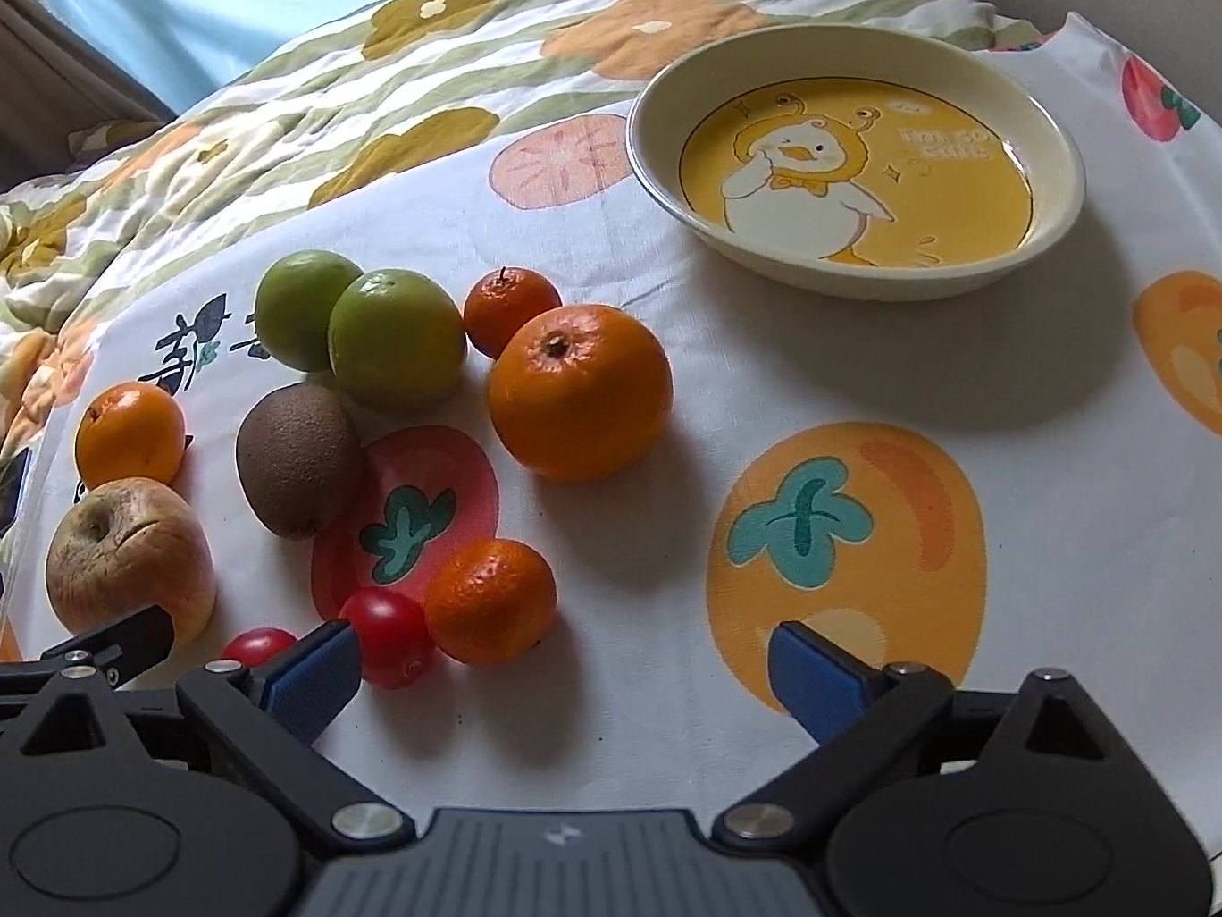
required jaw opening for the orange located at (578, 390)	57mm.
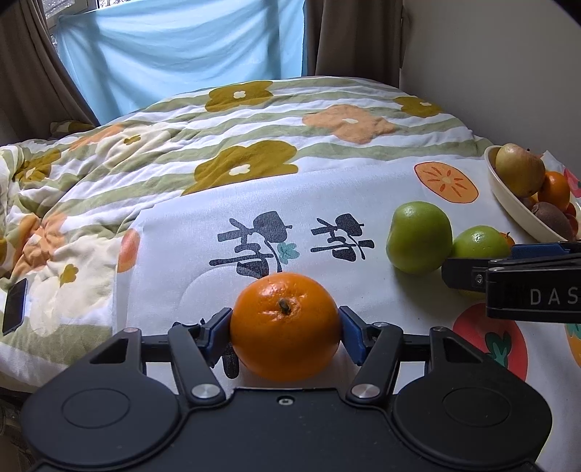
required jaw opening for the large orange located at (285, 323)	54mm.
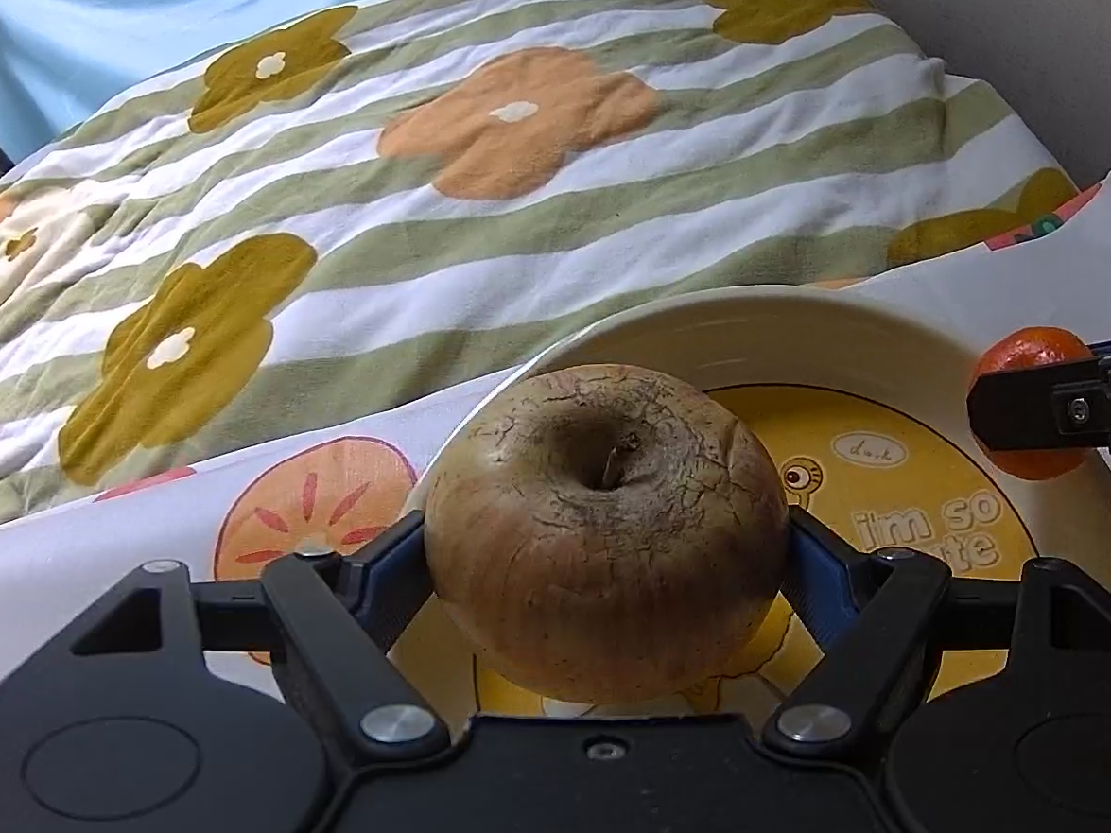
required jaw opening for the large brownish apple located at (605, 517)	65mm.
